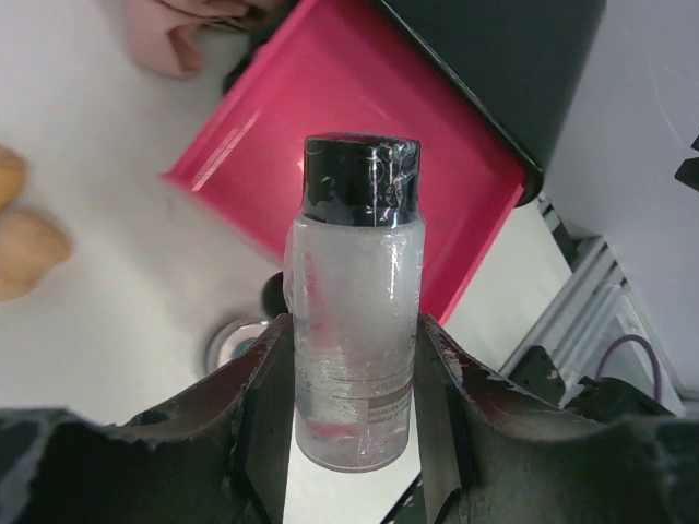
Between the spot at x=417, y=112 and the spot at x=664, y=68, the lens is nearest to the spot at x=417, y=112.
Along the camera's viewing axis, the spot at x=366, y=281 is 11.4cm out.
The 3D distance between the spot at x=121, y=317 and the spot at x=129, y=323 comes to 0.7cm.
The camera is separated from the spot at x=129, y=323 by 32.1cm.
